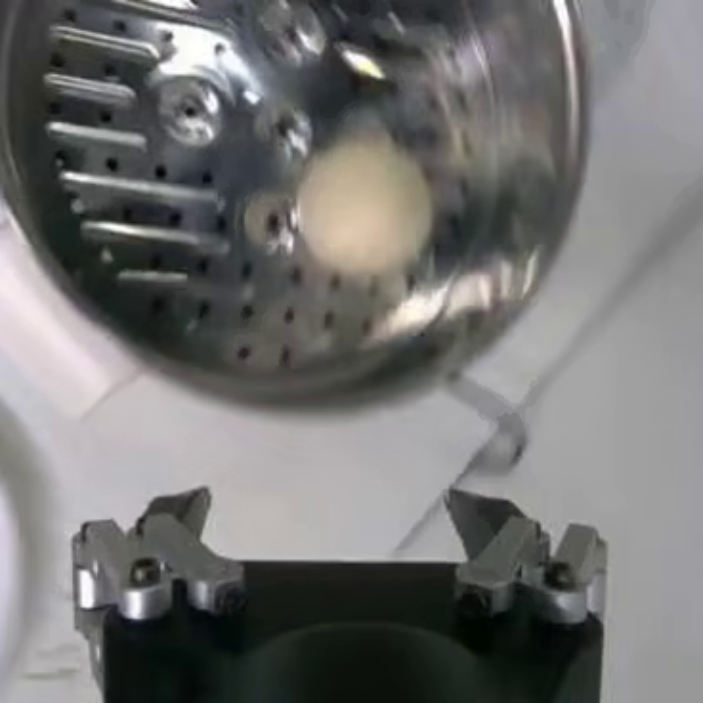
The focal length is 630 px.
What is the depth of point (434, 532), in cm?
56.3
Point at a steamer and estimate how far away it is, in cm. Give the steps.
Location: (161, 211)
Opposite edges: (4, 204), (575, 204)
Span in the image = 575 - 4 = 571 px
Actual span: about 27.6 cm
Depth = focal length * actual span / span in the image = 630 * 27.6 / 571 = 30.5 cm
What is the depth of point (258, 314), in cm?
34.9
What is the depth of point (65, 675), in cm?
46.9
